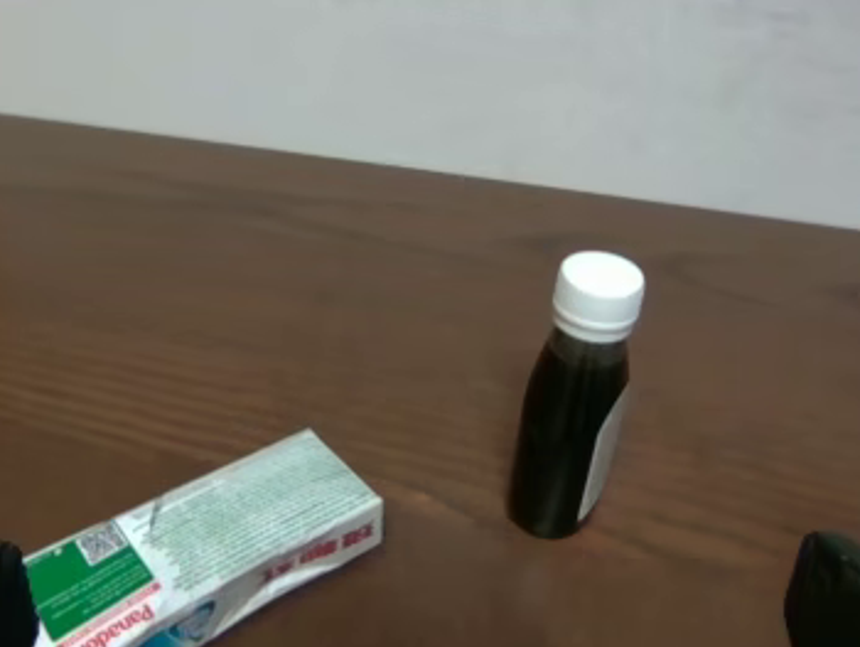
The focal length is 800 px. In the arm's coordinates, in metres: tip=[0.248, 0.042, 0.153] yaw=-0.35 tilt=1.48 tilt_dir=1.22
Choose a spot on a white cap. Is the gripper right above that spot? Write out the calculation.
White cap: at (598, 293)
Spot straight below the gripper: below the image
Offset right in the image ≈ 0.073 m
Offset up in the image ≈ 0.166 m
Image right, in the arm's axes = (cos(yaw), sin(yaw)) = (cos(-0.35), sin(-0.35)) = (0.939, -0.343)
Image up, in the arm's axes = (-sin(yaw), cos(yaw)) = (0.343, 0.939)
Move = offset right × image right + offset up × image up = 0.073 × (0.939, -0.343) + 0.166 × (0.343, 0.939) = (0.125, 0.131) m
Target = tip + move = (0.248, 0.042) + (0.125, 0.131) = (0.373, 0.173) m
Length of the move = √(0.125² + 0.131²) = 0.181 m
Lined up (within 0.02 m)? 0.181 ≥ 0.02, so no
